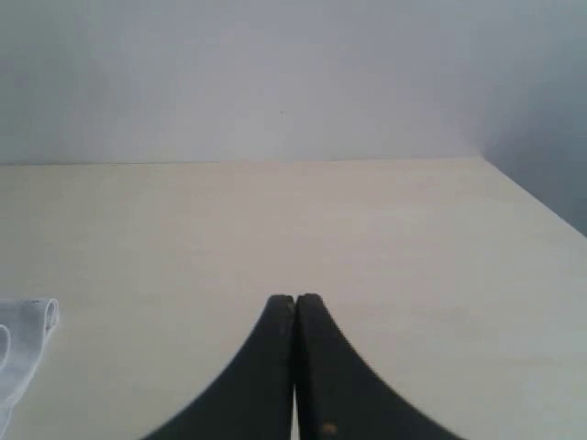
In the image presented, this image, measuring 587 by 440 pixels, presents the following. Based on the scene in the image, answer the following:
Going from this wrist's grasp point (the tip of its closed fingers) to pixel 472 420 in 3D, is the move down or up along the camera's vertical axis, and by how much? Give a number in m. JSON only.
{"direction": "down", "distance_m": 0.117}

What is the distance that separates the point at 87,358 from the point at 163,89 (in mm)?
389

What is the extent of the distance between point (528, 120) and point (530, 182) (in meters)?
0.12

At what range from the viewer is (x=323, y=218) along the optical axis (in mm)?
545

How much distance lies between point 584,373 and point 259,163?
0.47 m

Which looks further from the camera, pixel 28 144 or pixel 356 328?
pixel 28 144

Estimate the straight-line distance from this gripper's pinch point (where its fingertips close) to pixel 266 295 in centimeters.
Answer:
30.3

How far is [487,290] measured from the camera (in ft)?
1.45

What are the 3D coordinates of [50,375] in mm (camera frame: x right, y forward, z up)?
(-175, 332, -126)

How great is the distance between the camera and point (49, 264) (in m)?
0.45

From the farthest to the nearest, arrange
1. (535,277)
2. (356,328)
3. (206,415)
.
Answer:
(535,277) → (356,328) → (206,415)

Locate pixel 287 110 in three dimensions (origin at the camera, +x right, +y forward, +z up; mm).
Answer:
(-7, 656, 134)

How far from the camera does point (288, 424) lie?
66mm

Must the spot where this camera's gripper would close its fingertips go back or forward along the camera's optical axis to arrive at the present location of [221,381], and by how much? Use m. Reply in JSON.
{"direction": "back", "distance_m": 0.043}

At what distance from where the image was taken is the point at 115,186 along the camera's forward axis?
0.60 m

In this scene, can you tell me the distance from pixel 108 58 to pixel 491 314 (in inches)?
21.30

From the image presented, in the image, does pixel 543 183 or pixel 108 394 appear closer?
pixel 108 394

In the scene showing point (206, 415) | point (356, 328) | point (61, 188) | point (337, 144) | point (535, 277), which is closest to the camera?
point (206, 415)

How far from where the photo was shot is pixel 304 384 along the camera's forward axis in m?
0.09

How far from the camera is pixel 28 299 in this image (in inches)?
14.25

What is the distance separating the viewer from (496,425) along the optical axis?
0.31 m

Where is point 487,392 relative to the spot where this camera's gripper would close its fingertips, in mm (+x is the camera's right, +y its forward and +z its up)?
(143, 217, -107)

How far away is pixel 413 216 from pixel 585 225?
0.48 metres

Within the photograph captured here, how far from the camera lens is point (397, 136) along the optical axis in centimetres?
69.8

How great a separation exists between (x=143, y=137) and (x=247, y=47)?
199mm

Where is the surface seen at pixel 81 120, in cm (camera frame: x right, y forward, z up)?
(-29.4, 63.5, 11.5)

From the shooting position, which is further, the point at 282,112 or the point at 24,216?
the point at 282,112
